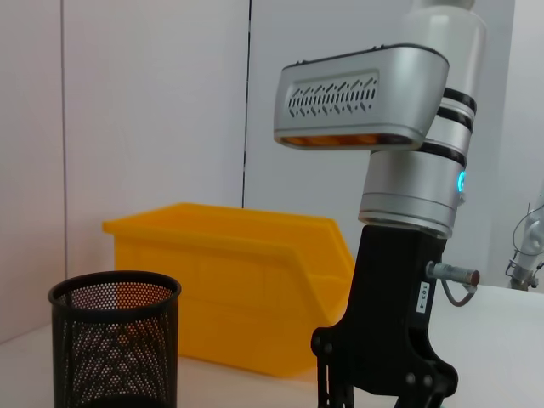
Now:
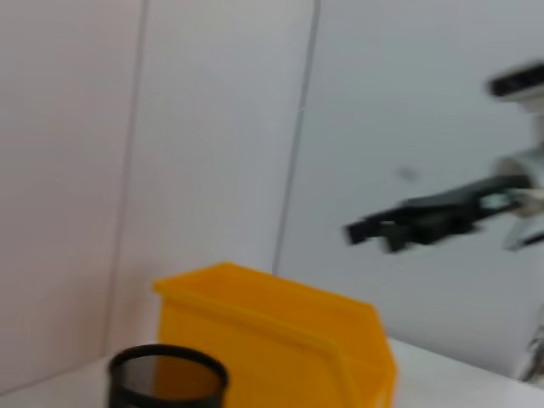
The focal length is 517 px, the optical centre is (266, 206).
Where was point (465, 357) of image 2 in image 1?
hidden
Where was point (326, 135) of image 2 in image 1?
[274, 72]
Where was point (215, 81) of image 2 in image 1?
[144, 19]
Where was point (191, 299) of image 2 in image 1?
[142, 232]
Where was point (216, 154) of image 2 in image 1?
[158, 97]
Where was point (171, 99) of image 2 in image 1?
[97, 39]
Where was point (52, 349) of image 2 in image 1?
[9, 308]
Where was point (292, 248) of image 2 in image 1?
[257, 193]
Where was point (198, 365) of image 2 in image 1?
[150, 285]
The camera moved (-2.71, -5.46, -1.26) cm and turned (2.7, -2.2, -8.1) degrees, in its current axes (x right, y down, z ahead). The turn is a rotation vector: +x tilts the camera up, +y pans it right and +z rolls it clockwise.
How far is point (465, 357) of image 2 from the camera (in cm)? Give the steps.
Match in image 1: hidden, so can't triangulate
Depth by eye ≈ 78.5 cm
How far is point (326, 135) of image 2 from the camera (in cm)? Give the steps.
Match in image 1: (274, 72)
Lens distortion: small
Without the rotation = (274, 72) rotated by (-2.7, 2.2, 8.1) degrees = (311, 101)
Parallax in y = 101 − 135 = -34 px
Pixels from centre = 101 − 206 = -105 px
Depth = (focal length × move down − pixels from centre × move ahead) ÷ parallax = (517 × (-5.46) − (-105) × (-1.26)) ÷ (-34) = (-2822.82 − 132.3) ÷ (-34) = -2955.12 ÷ (-34) = 86.9 cm
